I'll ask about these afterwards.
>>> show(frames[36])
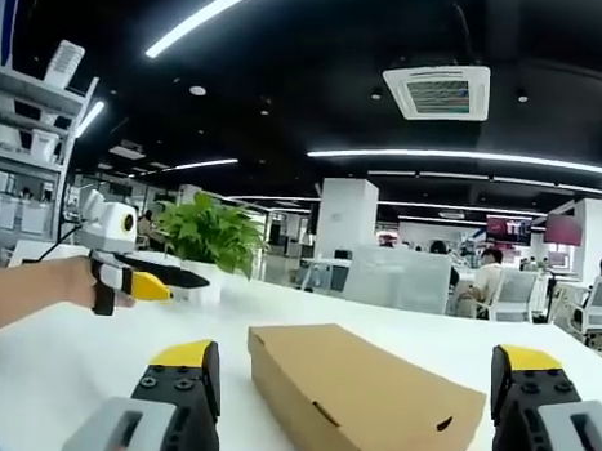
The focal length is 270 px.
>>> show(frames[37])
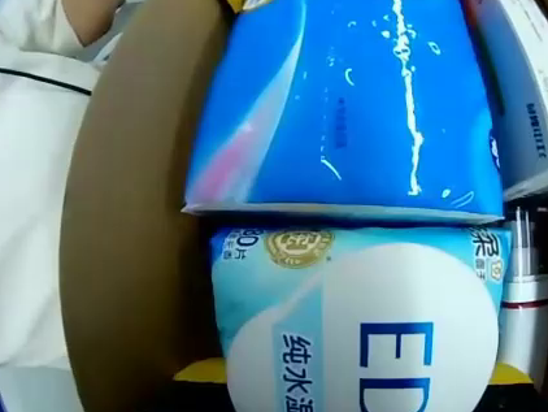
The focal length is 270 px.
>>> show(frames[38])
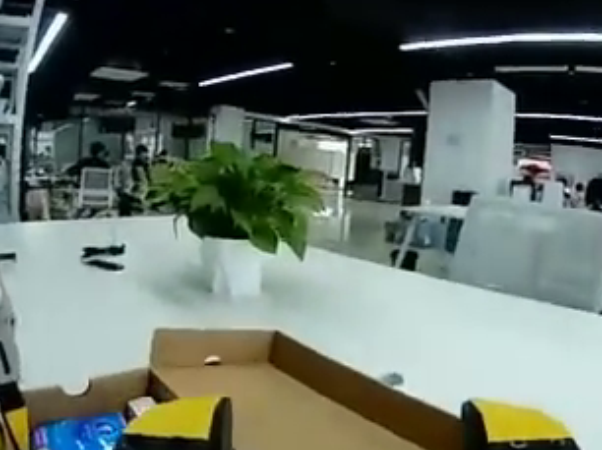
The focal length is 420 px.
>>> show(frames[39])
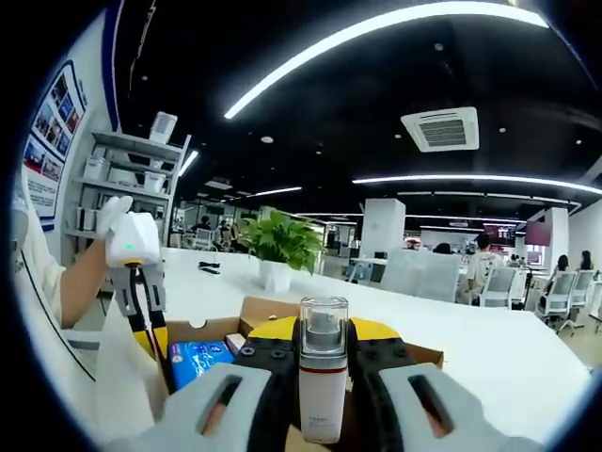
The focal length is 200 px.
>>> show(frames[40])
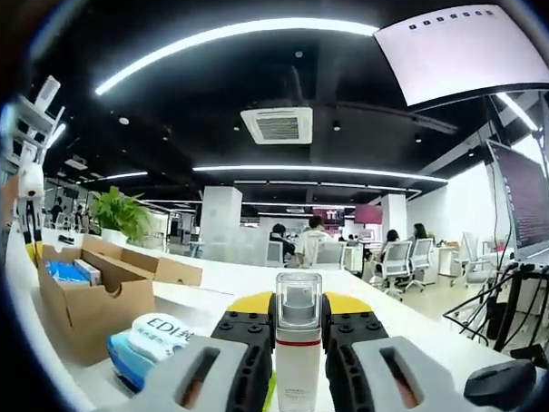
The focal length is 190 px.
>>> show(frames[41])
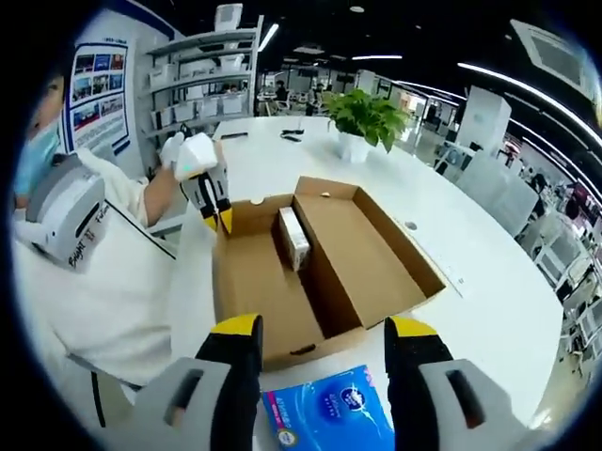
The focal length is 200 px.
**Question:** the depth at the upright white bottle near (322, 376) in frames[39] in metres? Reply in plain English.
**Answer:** Maybe 0.1 meters.

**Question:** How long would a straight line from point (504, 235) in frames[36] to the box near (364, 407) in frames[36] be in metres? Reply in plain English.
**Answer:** That's roughly 3.4 meters.

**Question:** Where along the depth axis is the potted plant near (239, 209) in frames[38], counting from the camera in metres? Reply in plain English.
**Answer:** 0.8 meters or so.

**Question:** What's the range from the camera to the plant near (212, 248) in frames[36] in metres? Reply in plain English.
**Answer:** Its depth is about 0.7 meters.

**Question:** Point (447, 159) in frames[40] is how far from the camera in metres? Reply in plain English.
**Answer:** Looks like 2.9 meters.

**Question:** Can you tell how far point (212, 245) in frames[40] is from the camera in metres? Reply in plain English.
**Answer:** Point (212, 245) in frames[40] sits about 1.3 meters away.

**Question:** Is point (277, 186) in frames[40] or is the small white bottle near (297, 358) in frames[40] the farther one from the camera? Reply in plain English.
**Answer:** It would be point (277, 186) in frames[40].

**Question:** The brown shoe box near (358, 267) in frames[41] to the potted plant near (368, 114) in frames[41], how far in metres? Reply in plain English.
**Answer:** It comes to 0.6 meters.

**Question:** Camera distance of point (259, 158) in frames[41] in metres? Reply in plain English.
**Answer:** The camera is 0.8 meters from point (259, 158) in frames[41].

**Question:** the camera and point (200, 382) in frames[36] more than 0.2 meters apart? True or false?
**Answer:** false

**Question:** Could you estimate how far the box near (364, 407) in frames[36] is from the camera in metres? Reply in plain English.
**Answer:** Roughly 0.2 meters.

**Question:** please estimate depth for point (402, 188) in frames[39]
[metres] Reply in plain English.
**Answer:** Point (402, 188) in frames[39] sits about 4.8 meters away.

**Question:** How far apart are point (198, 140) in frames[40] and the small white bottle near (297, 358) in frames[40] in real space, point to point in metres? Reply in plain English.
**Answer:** Somewhere around 3.8 meters.

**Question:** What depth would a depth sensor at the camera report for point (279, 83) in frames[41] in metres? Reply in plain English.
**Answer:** About 4.3 meters from the camera.

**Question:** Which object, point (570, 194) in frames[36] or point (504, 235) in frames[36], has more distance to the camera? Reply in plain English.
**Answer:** Looks like point (570, 194) in frames[36].

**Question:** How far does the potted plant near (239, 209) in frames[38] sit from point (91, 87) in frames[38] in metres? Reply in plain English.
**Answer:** Estimated: 5.5 meters.

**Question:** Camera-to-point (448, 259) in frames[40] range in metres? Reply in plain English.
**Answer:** It's 2.9 meters away.

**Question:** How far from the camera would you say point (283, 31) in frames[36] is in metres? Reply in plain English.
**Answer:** It's 1.9 meters away.

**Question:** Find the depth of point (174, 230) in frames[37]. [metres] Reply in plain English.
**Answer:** Around 0.1 meters.

